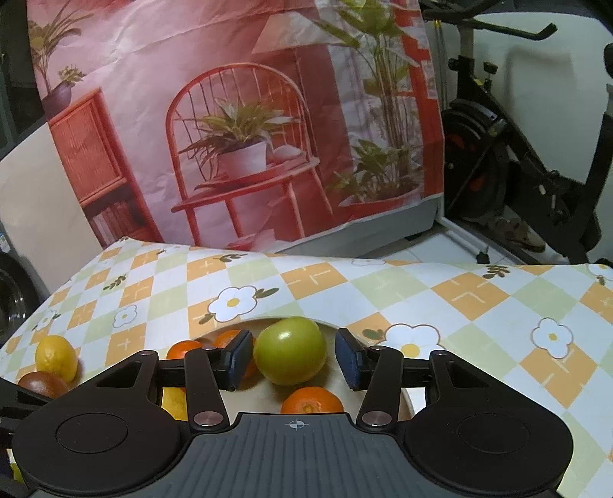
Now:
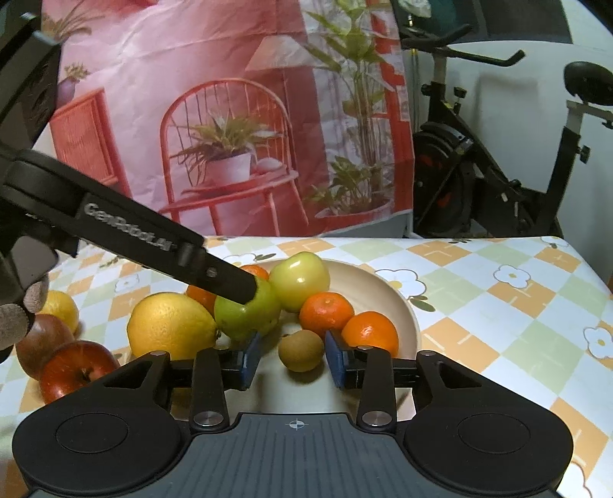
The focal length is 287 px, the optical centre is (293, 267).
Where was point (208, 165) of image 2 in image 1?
[221, 157]
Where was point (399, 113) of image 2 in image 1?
[426, 90]
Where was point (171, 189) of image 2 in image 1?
[183, 185]
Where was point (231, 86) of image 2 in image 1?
[238, 71]
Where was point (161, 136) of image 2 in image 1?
[167, 131]
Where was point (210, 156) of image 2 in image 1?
[221, 148]
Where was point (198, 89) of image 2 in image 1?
[202, 78]
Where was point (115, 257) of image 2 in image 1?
[118, 277]
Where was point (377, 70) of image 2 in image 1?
[399, 45]
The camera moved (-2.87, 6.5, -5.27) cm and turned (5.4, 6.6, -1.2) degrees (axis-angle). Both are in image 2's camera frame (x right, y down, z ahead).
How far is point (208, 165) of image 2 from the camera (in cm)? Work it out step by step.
Match in image 1: (221, 157)
Lens distortion: too large to triangulate
Depth: about 80.8 cm
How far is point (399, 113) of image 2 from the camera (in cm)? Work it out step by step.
Match in image 1: (426, 90)
Lens distortion: too large to triangulate
Depth: about 93.7 cm
